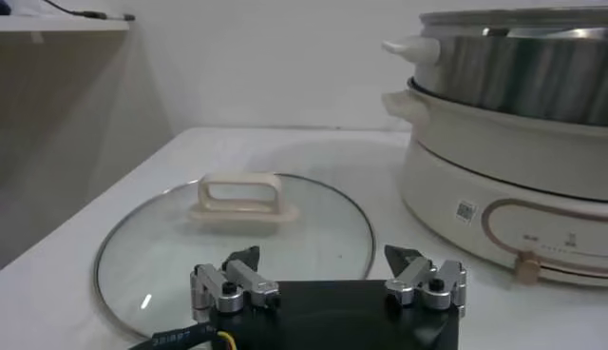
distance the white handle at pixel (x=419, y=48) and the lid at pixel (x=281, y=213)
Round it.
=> 8 inches
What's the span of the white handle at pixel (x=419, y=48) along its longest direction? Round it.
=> 2 inches
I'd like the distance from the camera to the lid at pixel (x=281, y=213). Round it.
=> 13 inches
